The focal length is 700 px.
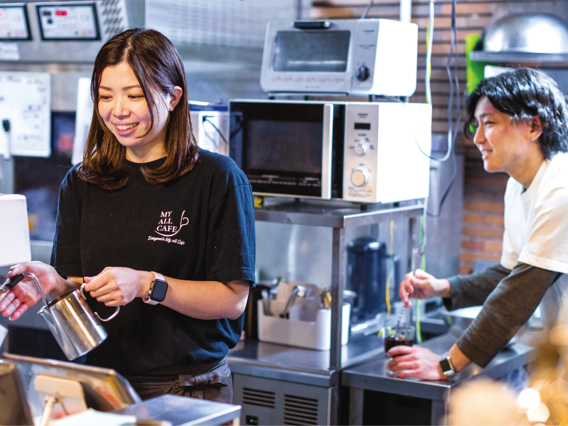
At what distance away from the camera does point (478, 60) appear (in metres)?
3.39

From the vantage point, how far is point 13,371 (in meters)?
1.12

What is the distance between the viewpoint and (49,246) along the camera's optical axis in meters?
3.31

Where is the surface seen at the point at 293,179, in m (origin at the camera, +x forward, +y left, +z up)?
(2.52, -0.03, 0.12)

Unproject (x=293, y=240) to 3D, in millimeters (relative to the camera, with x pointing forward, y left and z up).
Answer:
(3235, -43, -126)

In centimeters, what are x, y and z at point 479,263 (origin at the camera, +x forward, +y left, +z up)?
(348, -97, -25)

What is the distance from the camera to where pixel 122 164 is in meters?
1.64

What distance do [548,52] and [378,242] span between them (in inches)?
44.7

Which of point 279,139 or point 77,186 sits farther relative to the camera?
point 279,139

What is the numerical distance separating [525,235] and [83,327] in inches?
59.2

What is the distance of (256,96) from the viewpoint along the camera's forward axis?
11.2 feet

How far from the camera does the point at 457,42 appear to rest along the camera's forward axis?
366cm

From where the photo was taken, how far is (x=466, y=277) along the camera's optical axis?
8.33 feet

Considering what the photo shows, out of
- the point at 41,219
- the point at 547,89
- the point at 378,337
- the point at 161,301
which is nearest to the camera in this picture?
the point at 161,301

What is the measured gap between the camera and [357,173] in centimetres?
241

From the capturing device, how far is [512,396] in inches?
100

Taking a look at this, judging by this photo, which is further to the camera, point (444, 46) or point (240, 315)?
point (444, 46)

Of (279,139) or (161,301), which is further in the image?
(279,139)

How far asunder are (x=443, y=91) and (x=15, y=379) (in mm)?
3172

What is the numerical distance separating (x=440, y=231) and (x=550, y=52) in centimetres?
104

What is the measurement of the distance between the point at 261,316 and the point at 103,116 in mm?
1357

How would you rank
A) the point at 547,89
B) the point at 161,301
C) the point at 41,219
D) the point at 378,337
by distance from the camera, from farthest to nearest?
the point at 41,219 > the point at 378,337 > the point at 547,89 > the point at 161,301

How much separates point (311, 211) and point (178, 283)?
3.41 ft
